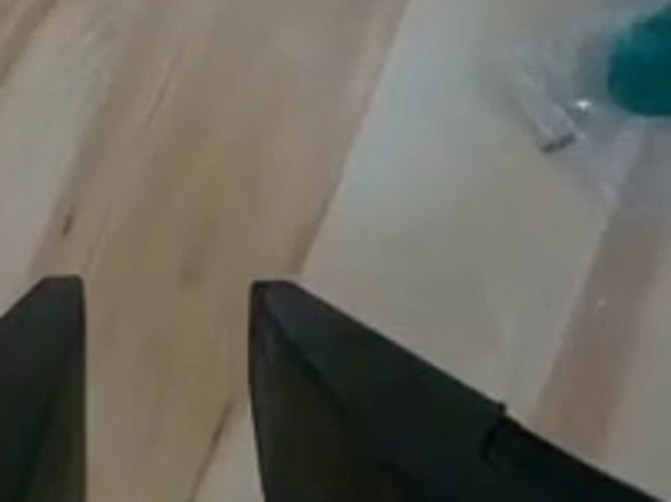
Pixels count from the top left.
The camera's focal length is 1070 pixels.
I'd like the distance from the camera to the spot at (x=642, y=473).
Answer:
19.6 centimetres
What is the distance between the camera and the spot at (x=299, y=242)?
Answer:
18.6 centimetres
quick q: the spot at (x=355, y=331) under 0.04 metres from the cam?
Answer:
No
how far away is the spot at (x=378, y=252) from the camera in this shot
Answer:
18.8 centimetres
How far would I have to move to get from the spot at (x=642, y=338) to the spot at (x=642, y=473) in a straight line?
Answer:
2.2 centimetres
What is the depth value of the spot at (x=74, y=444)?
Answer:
8.5 centimetres
